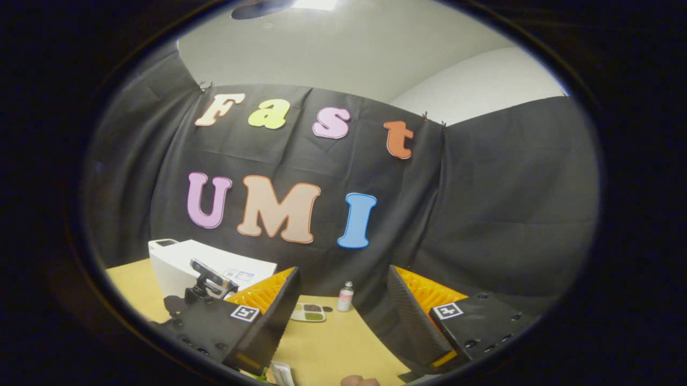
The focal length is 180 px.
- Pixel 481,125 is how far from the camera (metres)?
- ~0.651m
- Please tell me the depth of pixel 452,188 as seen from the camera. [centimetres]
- ~77.4cm
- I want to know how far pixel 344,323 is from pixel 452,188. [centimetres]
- ~89.4cm
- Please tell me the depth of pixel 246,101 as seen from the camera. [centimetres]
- ~75.1cm
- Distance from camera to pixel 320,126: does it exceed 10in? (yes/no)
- Yes
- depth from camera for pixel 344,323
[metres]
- ~0.531m
